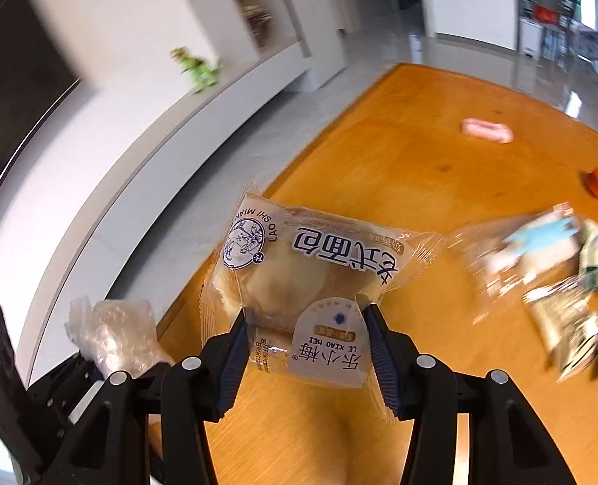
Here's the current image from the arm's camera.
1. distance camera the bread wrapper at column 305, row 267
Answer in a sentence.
The bread wrapper at column 305, row 267 is at a depth of 11.7 centimetres.
